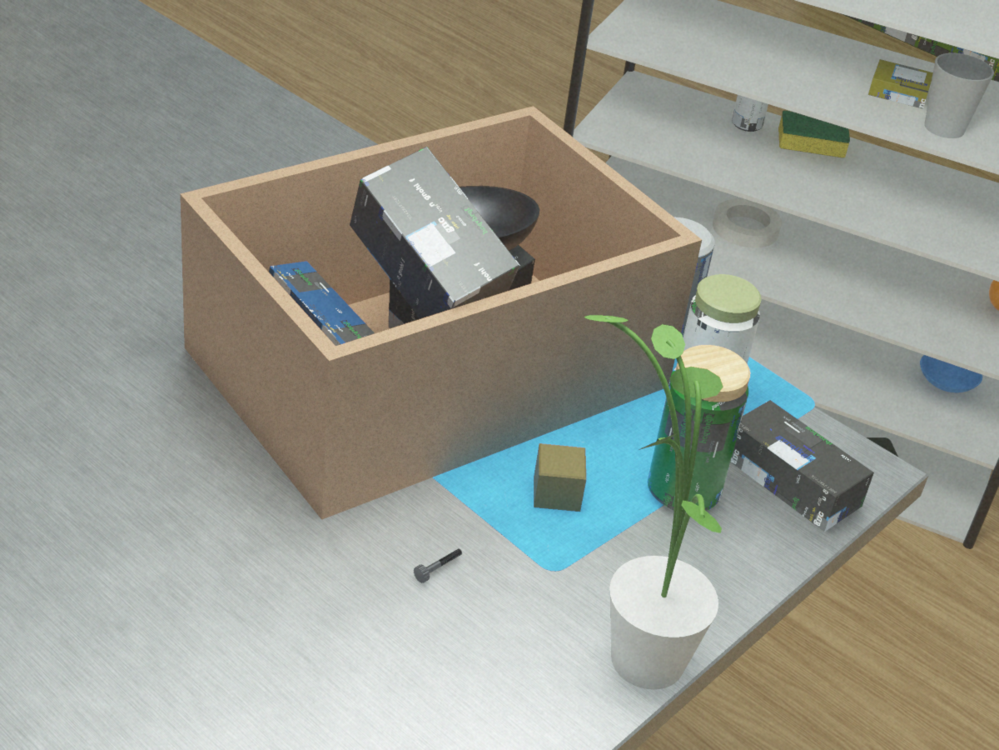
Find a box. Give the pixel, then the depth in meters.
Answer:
(800, 466), 1.333 meters

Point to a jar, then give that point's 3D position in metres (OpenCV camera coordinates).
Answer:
(712,429), at (0.176, 0.045, 1.266)

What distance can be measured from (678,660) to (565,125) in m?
1.447

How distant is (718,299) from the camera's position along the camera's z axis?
1.350 metres

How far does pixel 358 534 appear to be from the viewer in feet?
4.170

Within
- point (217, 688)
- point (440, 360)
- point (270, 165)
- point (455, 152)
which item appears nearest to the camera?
point (217, 688)

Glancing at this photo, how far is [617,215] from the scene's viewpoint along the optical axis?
1434mm

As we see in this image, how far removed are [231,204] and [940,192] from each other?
57.85 inches

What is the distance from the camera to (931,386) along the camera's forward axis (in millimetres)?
2624

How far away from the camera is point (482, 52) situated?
3791mm

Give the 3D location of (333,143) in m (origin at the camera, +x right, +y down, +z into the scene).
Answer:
(-0.190, -0.264, 1.753)

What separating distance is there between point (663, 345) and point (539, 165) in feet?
1.635

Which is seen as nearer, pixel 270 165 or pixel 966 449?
pixel 270 165

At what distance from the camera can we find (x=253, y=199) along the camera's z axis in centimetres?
136.4

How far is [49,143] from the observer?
168.8 centimetres

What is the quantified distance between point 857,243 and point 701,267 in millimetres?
1271

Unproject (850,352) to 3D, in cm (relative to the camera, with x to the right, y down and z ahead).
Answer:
(61.3, -3.9, 267.4)

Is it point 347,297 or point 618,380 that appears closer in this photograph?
point 618,380

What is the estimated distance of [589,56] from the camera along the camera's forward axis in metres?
3.835
